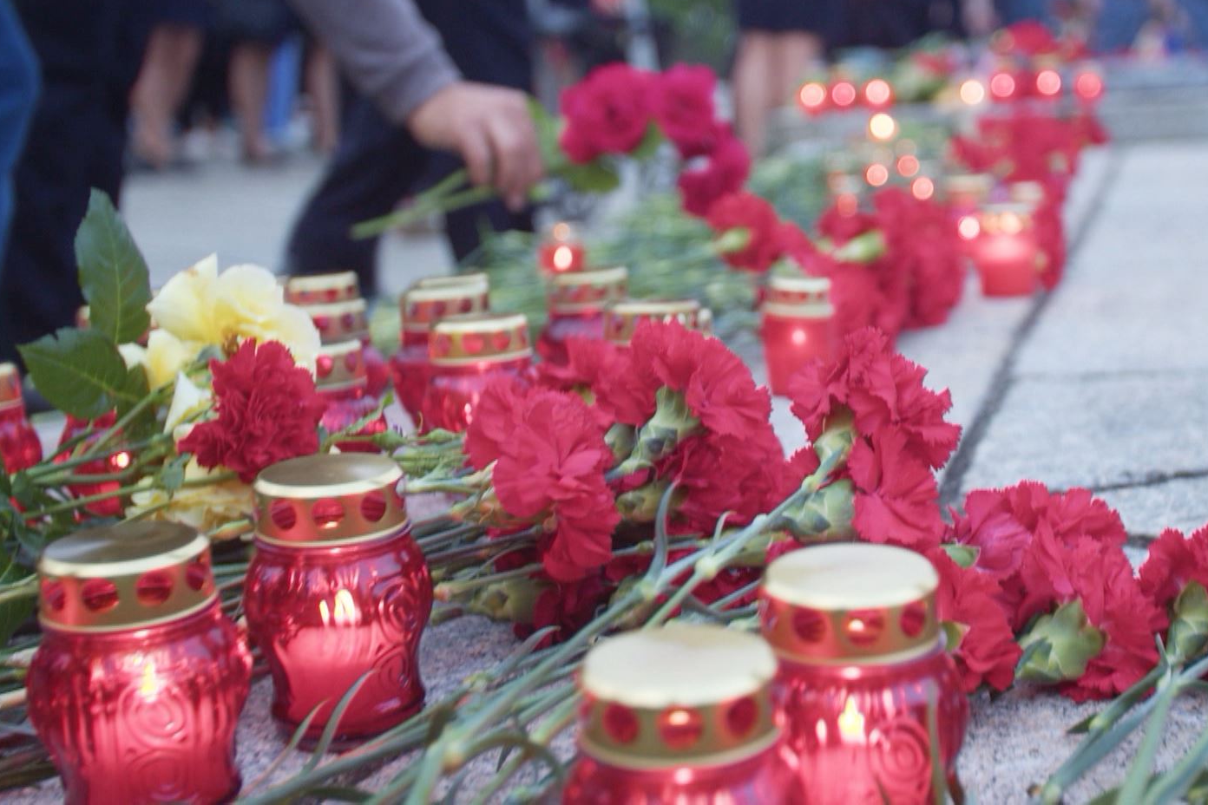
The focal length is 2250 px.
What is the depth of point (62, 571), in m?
0.801
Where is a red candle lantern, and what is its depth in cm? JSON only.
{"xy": [339, 591], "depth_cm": 87.2}
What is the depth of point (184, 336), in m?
0.991
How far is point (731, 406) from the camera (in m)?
0.873
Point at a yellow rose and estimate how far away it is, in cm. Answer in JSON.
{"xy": [226, 315], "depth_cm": 99.7}
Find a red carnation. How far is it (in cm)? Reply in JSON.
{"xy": [548, 472], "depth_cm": 84.0}
